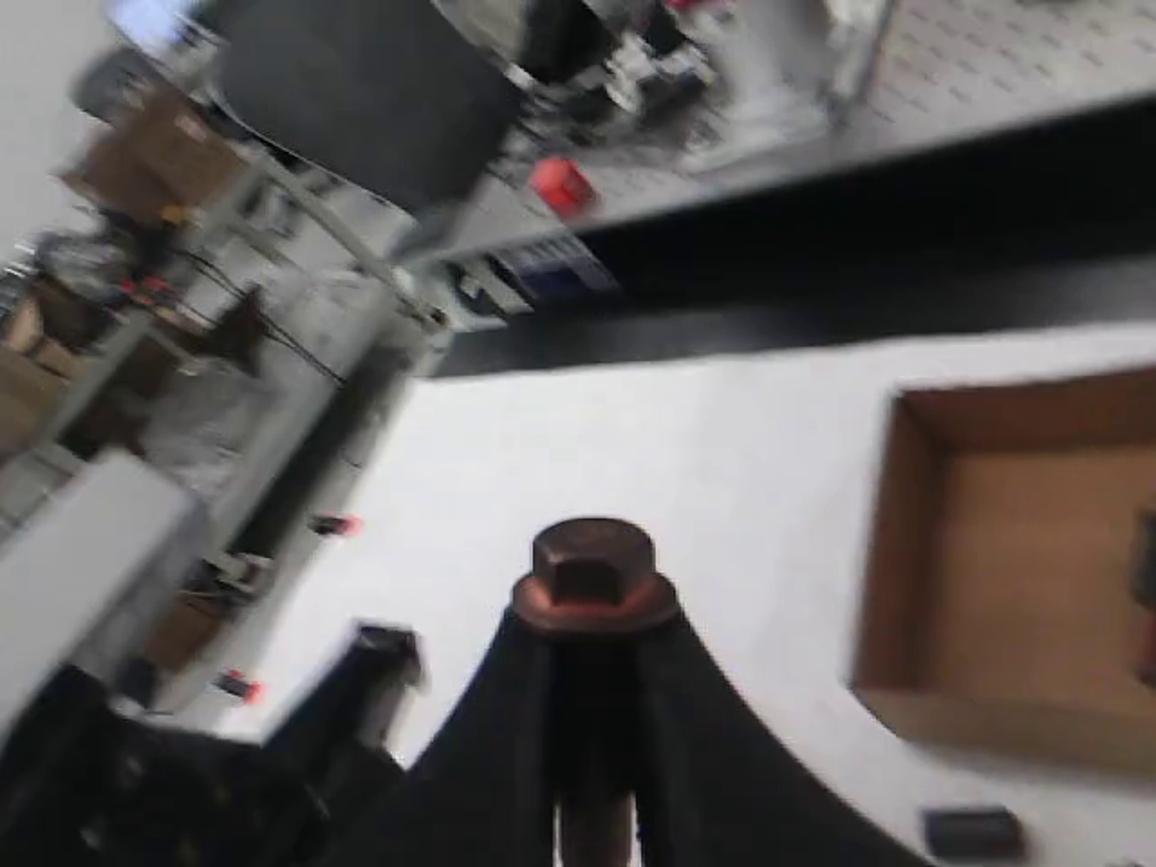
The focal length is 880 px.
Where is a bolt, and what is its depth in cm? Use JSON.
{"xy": [587, 559], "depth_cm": 9.6}
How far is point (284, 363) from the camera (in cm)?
219.0
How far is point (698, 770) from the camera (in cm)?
7.8
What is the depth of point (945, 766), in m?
0.303
